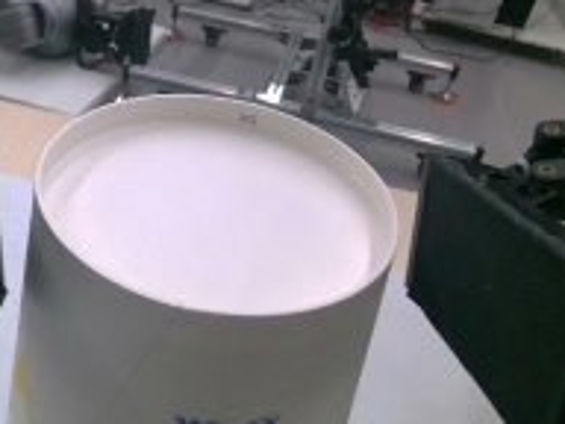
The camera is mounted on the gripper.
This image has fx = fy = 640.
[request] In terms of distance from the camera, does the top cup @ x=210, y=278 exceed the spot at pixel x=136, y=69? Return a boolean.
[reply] False
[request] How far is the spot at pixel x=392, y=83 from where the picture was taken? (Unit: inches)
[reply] It's 85.9 inches away.
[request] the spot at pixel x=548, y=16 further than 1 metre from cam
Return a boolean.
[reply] True
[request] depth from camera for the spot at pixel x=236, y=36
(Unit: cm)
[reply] 225.9 centimetres or so.
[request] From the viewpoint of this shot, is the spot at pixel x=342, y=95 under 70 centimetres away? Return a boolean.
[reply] False
